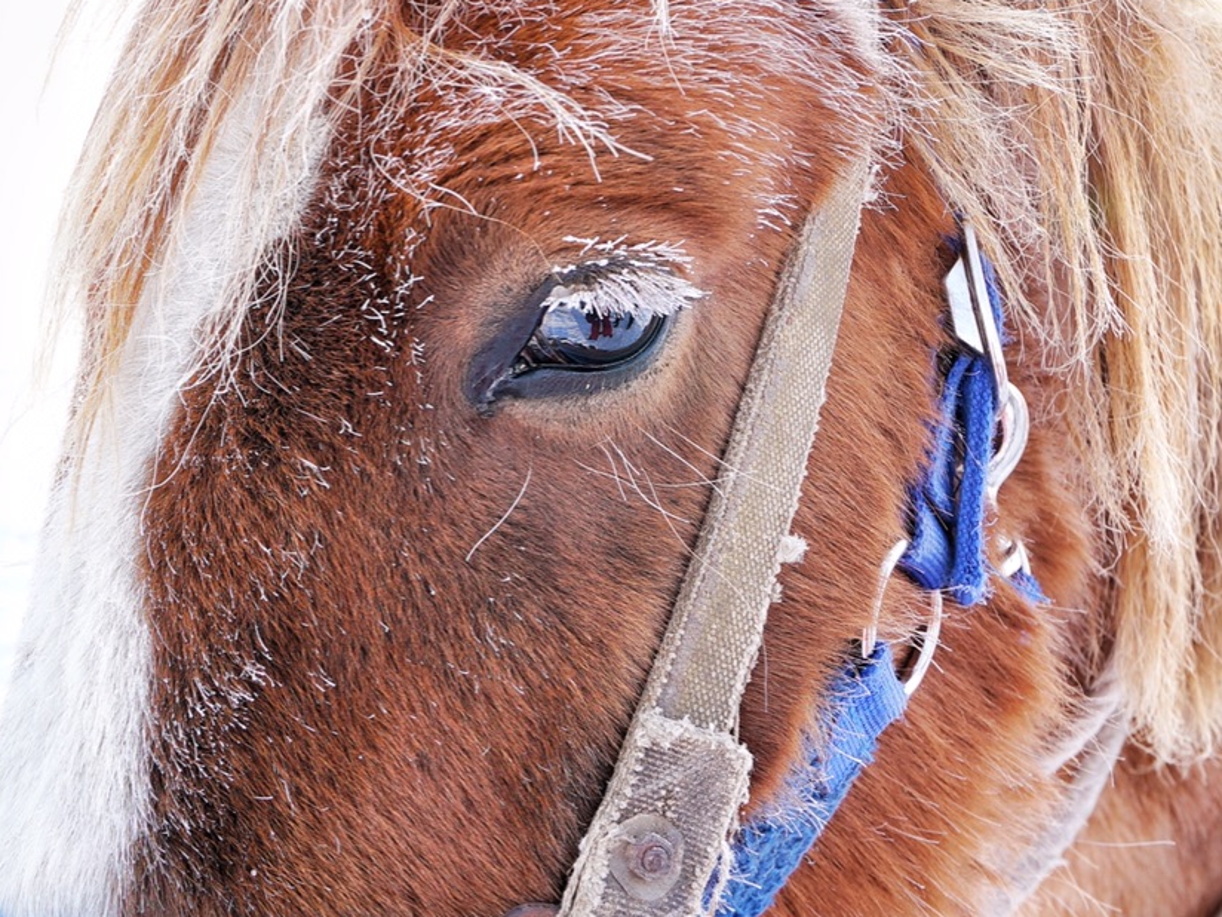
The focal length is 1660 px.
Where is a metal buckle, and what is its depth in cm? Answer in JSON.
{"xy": [986, 342], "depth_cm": 42.4}
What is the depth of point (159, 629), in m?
0.365
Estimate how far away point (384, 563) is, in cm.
36.6
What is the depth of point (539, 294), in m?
0.378
